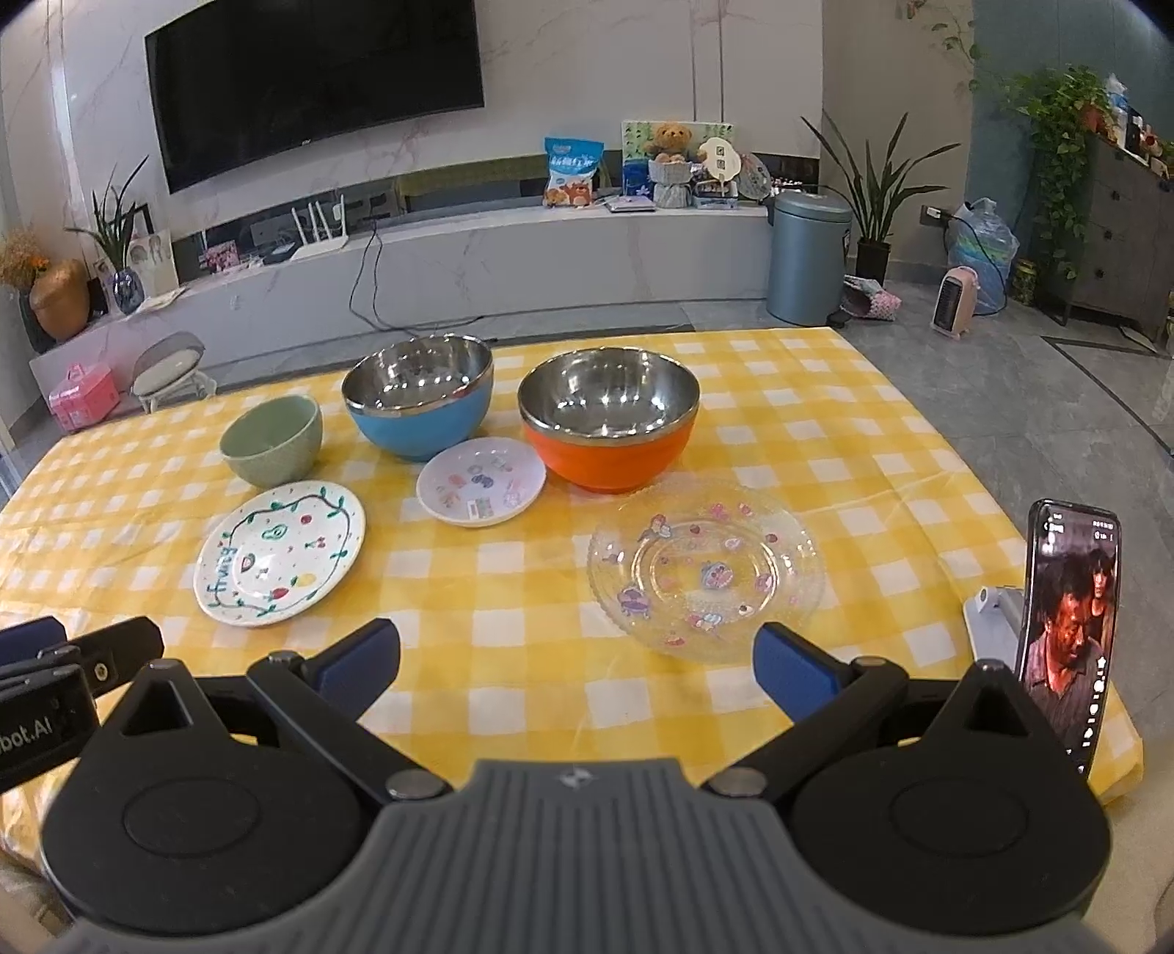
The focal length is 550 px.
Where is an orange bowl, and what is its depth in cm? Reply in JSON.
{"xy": [609, 419], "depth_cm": 39.0}
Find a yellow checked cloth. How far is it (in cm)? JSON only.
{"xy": [515, 667], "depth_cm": 28.0}
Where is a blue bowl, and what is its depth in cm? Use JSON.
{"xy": [417, 409], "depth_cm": 36.1}
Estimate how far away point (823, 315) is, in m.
1.464
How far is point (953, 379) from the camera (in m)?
1.249
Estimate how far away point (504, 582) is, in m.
0.326
